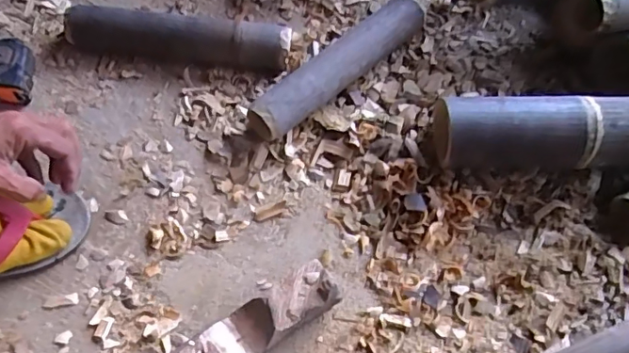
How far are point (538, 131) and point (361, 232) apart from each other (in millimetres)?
188

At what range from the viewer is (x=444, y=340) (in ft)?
1.669

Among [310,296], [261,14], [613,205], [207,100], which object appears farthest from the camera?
[261,14]

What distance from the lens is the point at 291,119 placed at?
1.811 feet

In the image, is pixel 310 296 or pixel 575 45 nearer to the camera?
pixel 310 296

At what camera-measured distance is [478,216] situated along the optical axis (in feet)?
1.807

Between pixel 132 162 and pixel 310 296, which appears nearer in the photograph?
pixel 310 296

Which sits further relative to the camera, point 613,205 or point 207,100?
point 207,100

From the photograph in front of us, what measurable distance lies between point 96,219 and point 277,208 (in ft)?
0.584

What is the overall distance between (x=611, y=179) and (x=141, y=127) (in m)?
0.490

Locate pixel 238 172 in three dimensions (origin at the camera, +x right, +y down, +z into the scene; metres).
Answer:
(-0.080, -0.004, 0.557)

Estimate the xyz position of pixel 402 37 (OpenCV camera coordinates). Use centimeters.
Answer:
(9.9, -16.1, 62.5)

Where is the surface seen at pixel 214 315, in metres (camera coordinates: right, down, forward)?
(-0.093, 0.127, 0.494)

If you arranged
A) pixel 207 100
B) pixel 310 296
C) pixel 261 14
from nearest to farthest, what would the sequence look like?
pixel 310 296
pixel 207 100
pixel 261 14

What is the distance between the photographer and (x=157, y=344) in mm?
477

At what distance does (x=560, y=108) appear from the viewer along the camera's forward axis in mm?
512

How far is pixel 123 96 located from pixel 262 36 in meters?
0.167

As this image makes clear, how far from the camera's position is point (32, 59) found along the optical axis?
570mm

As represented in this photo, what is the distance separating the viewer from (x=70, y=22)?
57.1cm

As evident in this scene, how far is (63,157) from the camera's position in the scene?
447 mm

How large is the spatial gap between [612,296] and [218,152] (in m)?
0.401

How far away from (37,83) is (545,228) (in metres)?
0.553

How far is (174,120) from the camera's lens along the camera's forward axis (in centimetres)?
57.9
